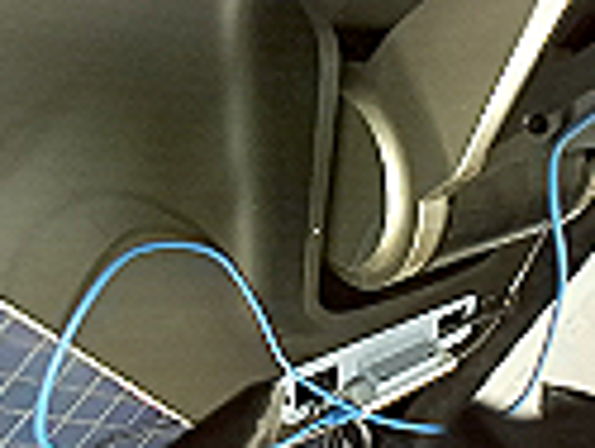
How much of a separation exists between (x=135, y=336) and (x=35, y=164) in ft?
0.347

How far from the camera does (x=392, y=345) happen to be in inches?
14.53

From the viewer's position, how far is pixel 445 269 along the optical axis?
34.7cm

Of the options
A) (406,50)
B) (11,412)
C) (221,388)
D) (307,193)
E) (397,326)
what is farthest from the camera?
(11,412)

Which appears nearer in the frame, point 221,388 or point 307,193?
point 307,193

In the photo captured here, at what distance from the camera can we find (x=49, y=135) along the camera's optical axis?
19.6 centimetres

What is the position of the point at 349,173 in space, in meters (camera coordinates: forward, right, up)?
(0.223, 0.028, 0.026)

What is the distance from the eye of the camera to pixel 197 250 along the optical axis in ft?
0.809

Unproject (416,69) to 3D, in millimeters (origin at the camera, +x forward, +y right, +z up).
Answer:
(186, 53, 68)

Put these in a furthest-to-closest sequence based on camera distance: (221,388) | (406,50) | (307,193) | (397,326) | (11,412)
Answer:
(11,412) → (397,326) → (221,388) → (307,193) → (406,50)

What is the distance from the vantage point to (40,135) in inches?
7.66

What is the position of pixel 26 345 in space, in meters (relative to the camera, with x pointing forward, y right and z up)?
(0.569, -0.349, -0.157)

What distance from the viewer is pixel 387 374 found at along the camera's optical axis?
1.148ft

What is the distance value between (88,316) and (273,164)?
126 mm

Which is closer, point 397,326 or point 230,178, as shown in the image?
point 230,178

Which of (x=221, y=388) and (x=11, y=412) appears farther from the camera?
(x=11, y=412)

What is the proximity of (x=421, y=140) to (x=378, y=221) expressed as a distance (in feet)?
0.146

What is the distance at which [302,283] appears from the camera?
263 millimetres

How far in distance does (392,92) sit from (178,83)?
0.339 feet

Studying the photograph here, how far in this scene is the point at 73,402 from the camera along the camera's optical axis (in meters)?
0.644

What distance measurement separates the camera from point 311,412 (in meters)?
0.339

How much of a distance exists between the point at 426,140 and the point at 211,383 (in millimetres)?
211

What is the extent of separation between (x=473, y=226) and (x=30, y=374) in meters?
0.614
